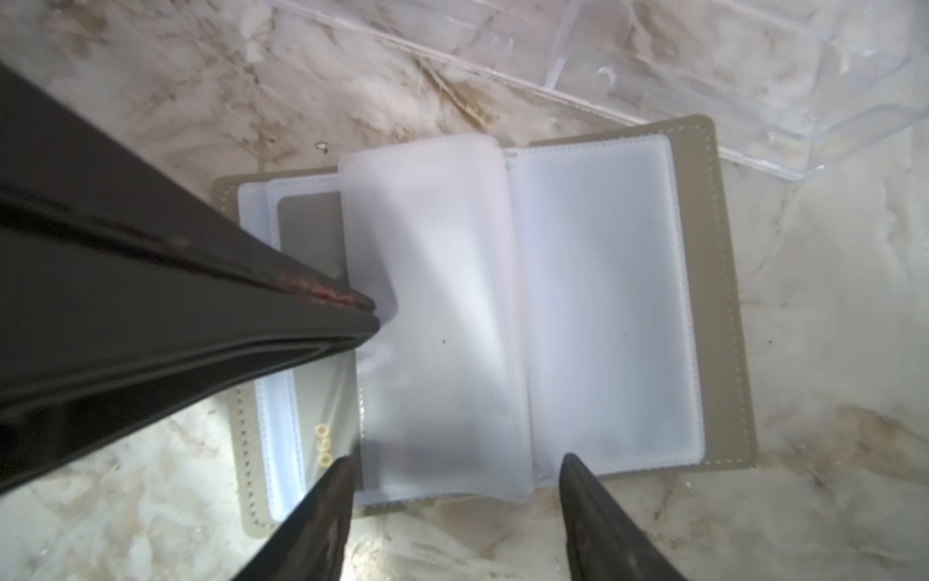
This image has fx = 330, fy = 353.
Gripper needs to face the taupe card holder at (723, 281). What's the shift across and up/down?
Right by 9.2 centimeters / up by 3.9 centimeters.
How much more forward travel do the fingers need to be level with the taupe card holder at (723, 281)?
4.1 centimeters.
